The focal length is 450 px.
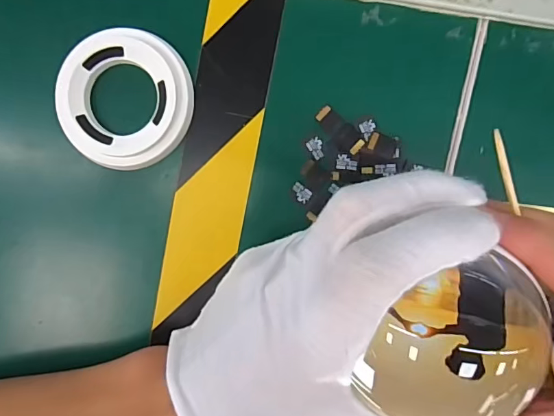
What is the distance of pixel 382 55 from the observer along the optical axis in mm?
236

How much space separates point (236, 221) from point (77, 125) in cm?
9.8

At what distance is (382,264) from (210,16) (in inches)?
6.40

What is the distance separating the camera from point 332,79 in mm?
235

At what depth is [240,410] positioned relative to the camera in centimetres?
17.9

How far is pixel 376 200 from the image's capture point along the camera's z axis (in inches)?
6.34

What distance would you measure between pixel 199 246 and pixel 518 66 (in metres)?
0.186

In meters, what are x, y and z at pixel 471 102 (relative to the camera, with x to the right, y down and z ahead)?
(0.098, -0.054, 0.239)

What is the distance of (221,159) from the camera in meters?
0.237

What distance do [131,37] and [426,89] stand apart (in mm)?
154

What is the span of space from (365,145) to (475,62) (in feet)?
0.221

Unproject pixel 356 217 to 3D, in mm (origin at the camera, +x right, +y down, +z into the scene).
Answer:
(27, 3, 160)

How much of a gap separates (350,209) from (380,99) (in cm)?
10.0

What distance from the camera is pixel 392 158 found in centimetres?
23.9

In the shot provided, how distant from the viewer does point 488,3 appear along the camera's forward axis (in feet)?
0.767

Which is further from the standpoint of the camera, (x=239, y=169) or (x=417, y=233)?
(x=239, y=169)

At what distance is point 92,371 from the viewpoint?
219mm

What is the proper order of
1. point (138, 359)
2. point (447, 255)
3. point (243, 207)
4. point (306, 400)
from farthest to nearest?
point (243, 207) → point (138, 359) → point (306, 400) → point (447, 255)

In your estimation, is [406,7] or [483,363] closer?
[483,363]

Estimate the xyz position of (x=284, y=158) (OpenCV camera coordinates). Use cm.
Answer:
(0.4, -2.6, 23.8)

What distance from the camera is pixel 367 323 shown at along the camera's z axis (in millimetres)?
147

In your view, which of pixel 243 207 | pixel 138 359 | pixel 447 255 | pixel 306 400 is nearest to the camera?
pixel 447 255

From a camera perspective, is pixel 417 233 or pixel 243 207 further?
pixel 243 207
